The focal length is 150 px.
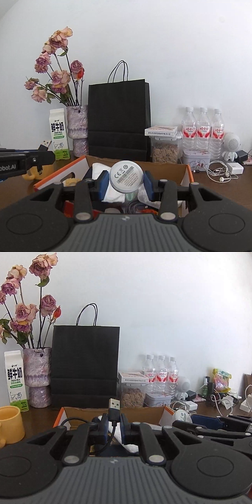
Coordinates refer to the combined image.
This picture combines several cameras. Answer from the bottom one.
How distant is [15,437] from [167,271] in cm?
96.8

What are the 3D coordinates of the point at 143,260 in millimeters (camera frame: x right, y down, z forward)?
(105, -614, 572)

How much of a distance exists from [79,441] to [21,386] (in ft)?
1.668

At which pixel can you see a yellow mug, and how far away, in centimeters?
[6,426], 25.5 centimeters

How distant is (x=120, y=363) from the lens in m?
0.663

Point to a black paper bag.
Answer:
(85, 366)

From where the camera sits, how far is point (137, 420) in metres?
0.452

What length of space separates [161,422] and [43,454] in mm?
452

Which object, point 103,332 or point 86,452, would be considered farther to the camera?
point 103,332

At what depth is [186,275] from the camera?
64.1 cm

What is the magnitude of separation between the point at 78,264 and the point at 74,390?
0.600 m

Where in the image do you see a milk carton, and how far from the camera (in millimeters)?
[15, 382], 412 millimeters

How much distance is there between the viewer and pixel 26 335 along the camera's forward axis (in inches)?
16.27

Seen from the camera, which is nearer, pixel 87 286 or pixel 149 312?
pixel 87 286

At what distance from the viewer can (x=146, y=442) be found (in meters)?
0.075

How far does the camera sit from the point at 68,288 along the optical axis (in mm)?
531

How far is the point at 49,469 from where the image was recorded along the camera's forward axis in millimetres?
45

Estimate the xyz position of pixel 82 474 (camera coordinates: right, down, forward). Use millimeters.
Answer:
(-17, 39, 47)

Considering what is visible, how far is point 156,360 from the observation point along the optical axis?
678 mm

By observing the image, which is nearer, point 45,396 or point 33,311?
point 33,311

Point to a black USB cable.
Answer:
(114, 409)

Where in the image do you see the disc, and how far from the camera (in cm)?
[182,417], 20.5 cm
